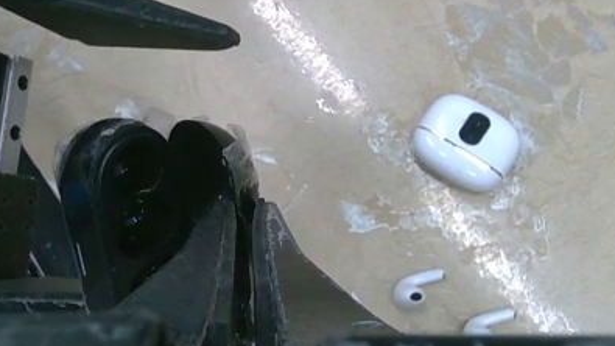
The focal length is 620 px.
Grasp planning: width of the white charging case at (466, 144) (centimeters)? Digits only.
5
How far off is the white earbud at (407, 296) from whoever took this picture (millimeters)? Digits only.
323
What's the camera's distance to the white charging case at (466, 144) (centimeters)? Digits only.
33
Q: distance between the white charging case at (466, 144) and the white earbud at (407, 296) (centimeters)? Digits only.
9
